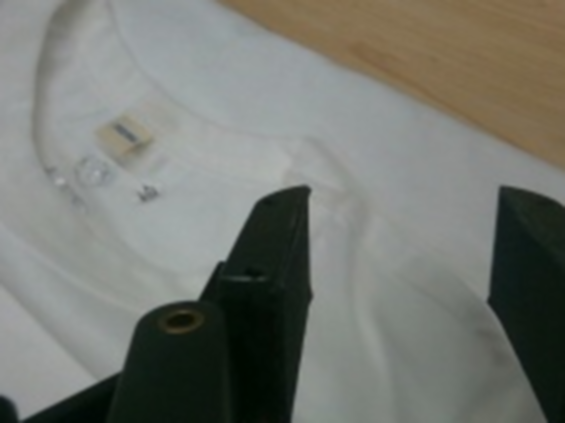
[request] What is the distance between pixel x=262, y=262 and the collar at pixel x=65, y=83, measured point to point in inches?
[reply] approximately 6.2 inches
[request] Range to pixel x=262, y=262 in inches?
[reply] approximately 3.0 inches
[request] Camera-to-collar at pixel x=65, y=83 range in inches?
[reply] approximately 8.1 inches
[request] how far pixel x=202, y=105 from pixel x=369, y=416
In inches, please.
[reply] approximately 4.6 inches
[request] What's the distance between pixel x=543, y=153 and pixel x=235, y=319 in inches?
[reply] approximately 5.1 inches
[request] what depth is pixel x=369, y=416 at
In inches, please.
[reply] approximately 5.3 inches
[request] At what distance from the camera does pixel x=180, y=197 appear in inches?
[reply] approximately 6.9 inches
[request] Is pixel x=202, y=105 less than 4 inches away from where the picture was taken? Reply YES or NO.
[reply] NO
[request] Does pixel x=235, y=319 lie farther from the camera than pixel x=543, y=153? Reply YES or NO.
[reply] NO
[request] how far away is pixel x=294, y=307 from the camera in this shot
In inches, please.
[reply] approximately 3.3 inches
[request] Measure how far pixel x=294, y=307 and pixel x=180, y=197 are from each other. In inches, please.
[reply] approximately 3.9 inches
